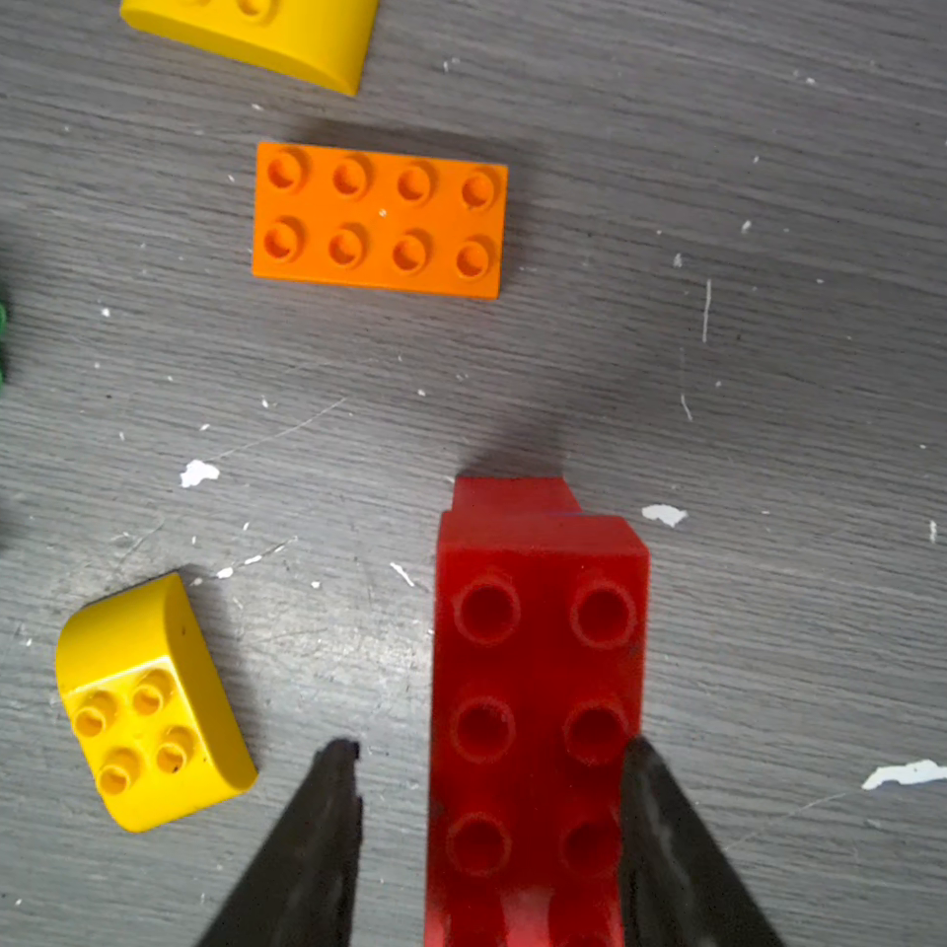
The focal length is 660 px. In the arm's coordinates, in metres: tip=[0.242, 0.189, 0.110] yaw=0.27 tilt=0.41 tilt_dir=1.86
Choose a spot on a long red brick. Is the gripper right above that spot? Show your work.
Long red brick: pixel (540, 665)
Where the gripper would land: (503, 770)
Error right in the image ≈ 0.004 m
Error up in the image ≈ 0.015 m
Image right, in the arm's axes = (cos(yaw), sin(yaw)) = (cos(0.27), sin(0.27)) = (0.964, 0.267)
Image up, in the arm's axes = (-sin(yaw), cos(yaw)) = (-0.267, 0.964)
Move = error right × image right + error up × image up = 0.004 × (0.964, 0.267) + 0.015 × (-0.267, 0.964) = (0.000, 0.016) m
Target = tip + move = (0.242, 0.189) + (0.000, 0.016) = (0.242, 0.205) m
Length of the move = √(0.000² + 0.016²) = 0.016 m
Lined up (within 0.02 m)? 0.016 < 0.02, so yes
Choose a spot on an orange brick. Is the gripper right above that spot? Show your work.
Orange brick: pixel (381, 221)
Where the gripper would land: (503, 770)
Error right in the image ≈ -0.032 m
Error up in the image ≈ 0.086 m
Image right, in the arm's axes = (cos(yaw), sin(yaw)) = (cos(0.27), sin(0.27)) = (0.964, 0.267)
Image up, in the arm's axes = (-sin(yaw), cos(yaw)) = (-0.267, 0.964)
Move = error right × image right + error up × image up = -0.032 × (0.964, 0.267) + 0.086 × (-0.267, 0.964) = (-0.054, 0.074) m
Target = tip + move = (0.242, 0.189) + (-0.054, 0.074) = (0.188, 0.263) m
Length of the move = √((-0.054)² + 0.074²) = 0.092 m
Lined up (within 0.02 m)? 0.092 ≥ 0.02, so no
